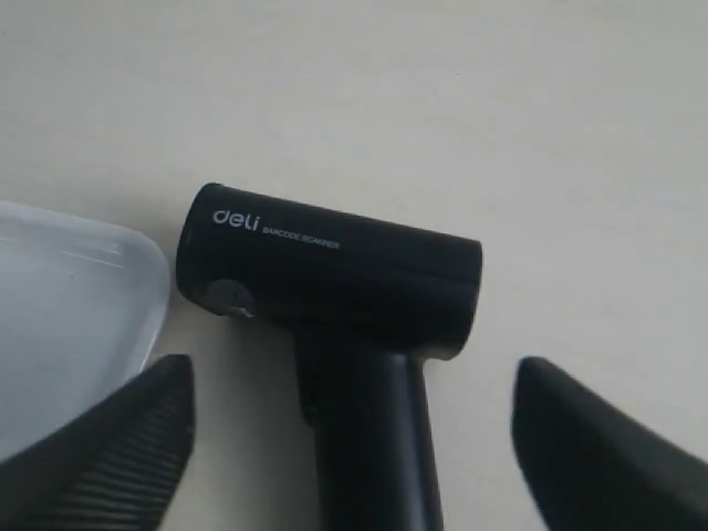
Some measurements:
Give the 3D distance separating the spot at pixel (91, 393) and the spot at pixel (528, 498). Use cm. 16.7 centimeters
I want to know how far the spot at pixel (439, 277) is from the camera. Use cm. 15.8 centimeters
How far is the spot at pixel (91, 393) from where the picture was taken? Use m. 0.213 meters
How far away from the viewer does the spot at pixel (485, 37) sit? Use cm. 27.6 centimeters
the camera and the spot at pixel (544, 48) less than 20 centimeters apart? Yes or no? no
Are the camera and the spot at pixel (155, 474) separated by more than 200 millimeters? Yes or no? no
